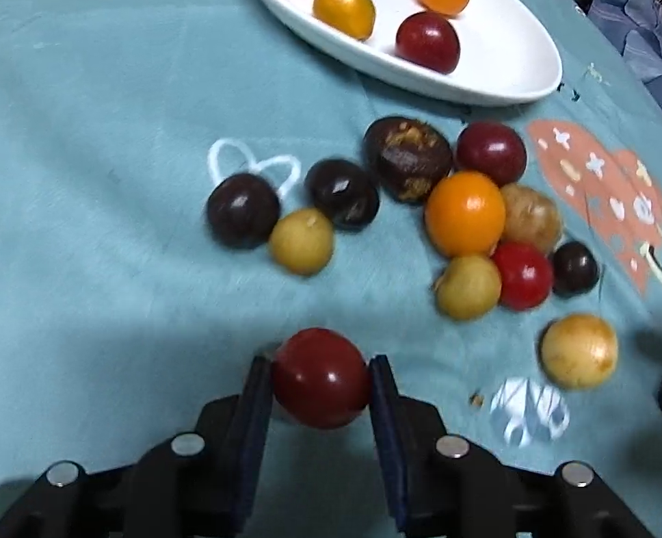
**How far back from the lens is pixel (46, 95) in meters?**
0.167 metres.

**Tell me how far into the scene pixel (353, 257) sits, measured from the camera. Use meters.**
0.177 metres.

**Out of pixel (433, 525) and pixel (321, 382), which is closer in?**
Pixel (433, 525).

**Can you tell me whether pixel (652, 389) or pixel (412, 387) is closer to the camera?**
Pixel (412, 387).

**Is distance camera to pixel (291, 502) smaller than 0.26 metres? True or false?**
True.

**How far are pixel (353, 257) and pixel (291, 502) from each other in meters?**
0.100 metres.

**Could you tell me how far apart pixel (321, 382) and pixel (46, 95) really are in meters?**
0.196 metres.

